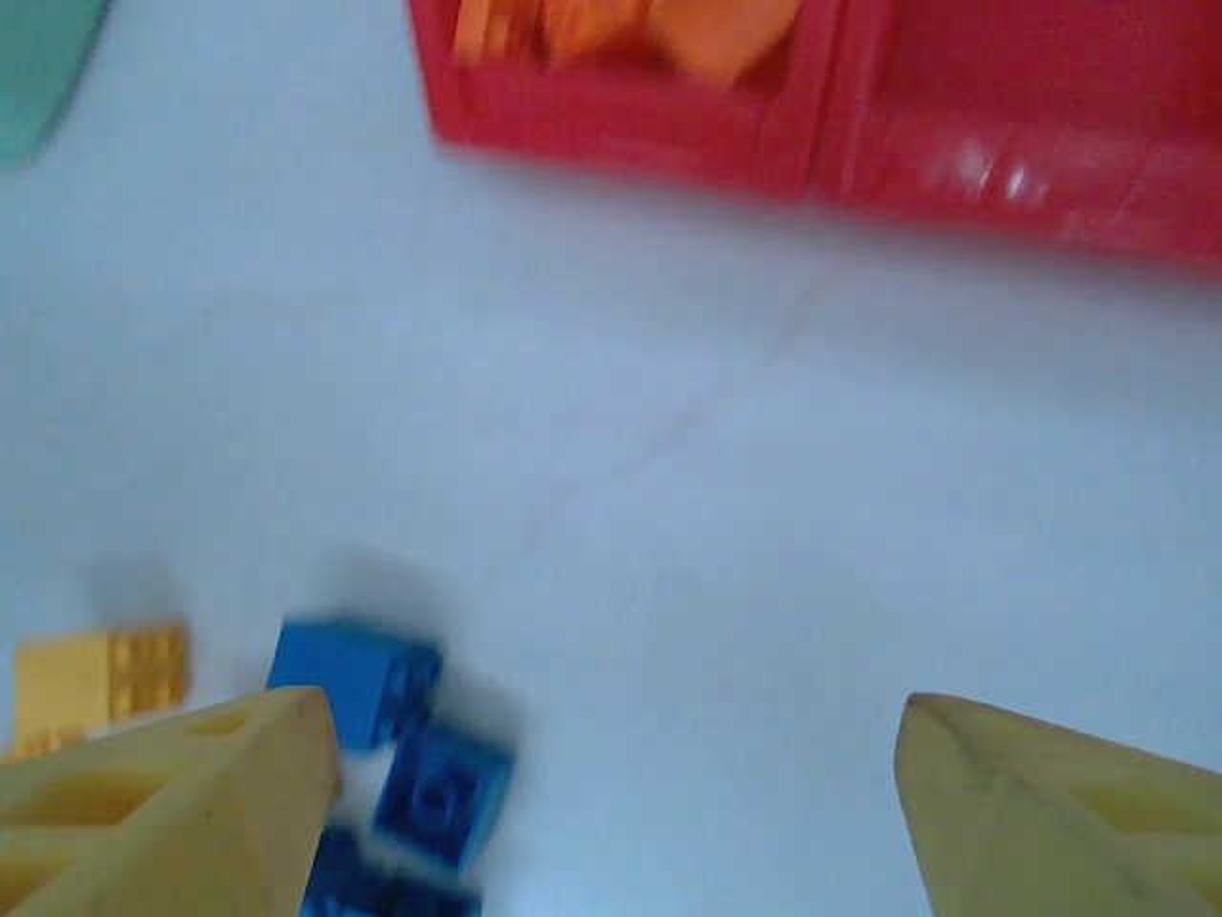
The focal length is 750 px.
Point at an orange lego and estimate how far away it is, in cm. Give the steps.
Position in the image: (90, 679)
Edge pixels: (94, 633), (106, 722)
Size in pixels = √((106 − 94)² + (722 − 633)²) = 90 px
Actual size ≈ 2.9 cm
Depth = focal length × actual size ÷ size in pixels = 750 × 2.9 ÷ 90 = 24.2 cm
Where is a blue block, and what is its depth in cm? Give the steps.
Position in the image: (375, 677)
Edge pixels: (273, 662), (425, 708)
Size in pixels = √((425 − 273)² + (708 − 662)²) = 159 px
Actual size ≈ 4.8 cm
Depth = focal length × actual size ÷ size in pixels = 750 × 4.8 ÷ 159 = 22.6 cm
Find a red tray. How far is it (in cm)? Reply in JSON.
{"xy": [1089, 75], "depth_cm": 21.8}
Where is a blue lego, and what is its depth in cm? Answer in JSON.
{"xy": [346, 887], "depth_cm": 22.6}
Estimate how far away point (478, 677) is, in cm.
24.5
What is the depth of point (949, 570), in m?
0.215
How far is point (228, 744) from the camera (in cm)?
7.5
